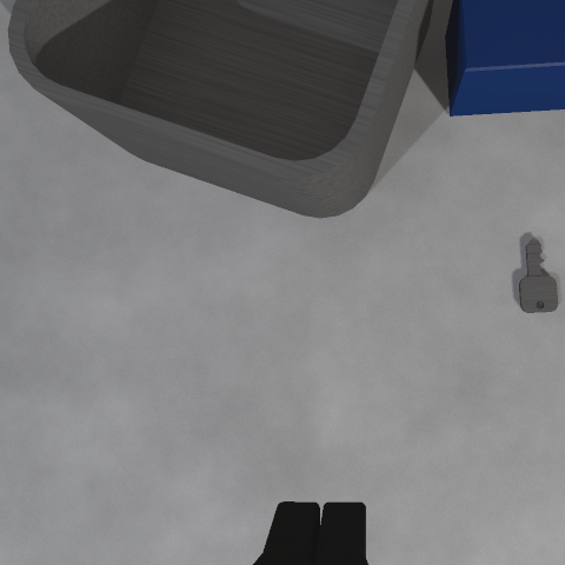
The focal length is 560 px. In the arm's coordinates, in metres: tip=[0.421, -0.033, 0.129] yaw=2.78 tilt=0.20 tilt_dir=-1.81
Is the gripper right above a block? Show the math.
Block: pixel (537, 53)
Where the gripper would land: (358, 404)
Error right in the picture: about 0.079 m
Error up in the picture: about 0.155 m
Picture right, in the arm's axes = (cos(yaw), sin(yaw)) = (cos(2.78), sin(2.78)) = (-0.935, 0.354)
Picture up, in the arm's axes = (-sin(yaw), cos(yaw)) = (-0.354, -0.935)
Move = error right * picture right + error up * picture up = 0.079 * (-0.935, 0.354) + 0.155 * (-0.354, -0.935) = (-0.129, -0.117) m
Goal = tip + move = (0.421, -0.033) + (-0.129, -0.117) = (0.292, -0.150) m
Distance to move = sqrt((-0.129)^2 + (-0.117)^2) = 0.174 m
Lined up (within 0.02 m)? 0.174 >= 0.02, so no
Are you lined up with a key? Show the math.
Key: pixel (537, 284)
Where the gripper would land: (358, 404)
Error right in the picture: about 0.091 m
Error up in the picture: about 0.060 m
Picture right, in the arm's axes = (cos(yaw), sin(yaw)) = (cos(2.78), sin(2.78)) = (-0.935, 0.354)
Picture up, in the arm's axes = (-sin(yaw), cos(yaw)) = (-0.354, -0.935)
Move = error right * picture right + error up * picture up = 0.091 * (-0.935, 0.354) + 0.060 * (-0.354, -0.935) = (-0.106, -0.024) m
Goal = tip + move = (0.421, -0.033) + (-0.106, -0.024) = (0.315, -0.057) m
Distance to move = sqrt((-0.106)^2 + (-0.024)^2) = 0.109 m
Lined up (within 0.02 m)? 0.109 >= 0.02, so no
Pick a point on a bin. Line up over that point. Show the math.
Bin: pixel (233, 86)
Where the gripper would land: (358, 404)
Error right in the picture: about -0.065 m
Error up in the picture: about 0.166 m
Picture right, in the arm's axes = (cos(yaw), sin(yaw)) = (cos(2.78), sin(2.78)) = (-0.935, 0.354)
Picture up, in the arm's axes = (-sin(yaw), cos(yaw)) = (-0.354, -0.935)
Move = error right * picture right + error up * picture up = -0.065 * (-0.935, 0.354) + 0.166 * (-0.354, -0.935) = (0.002, -0.178) m
Goal = tip + move = (0.421, -0.033) + (0.002, -0.178) = (0.423, -0.211) m
Distance to move = sqrt(0.002^2 + (-0.178)^2) = 0.178 m
Lined up already (within 0.02 m)? 0.178 >= 0.02, so no
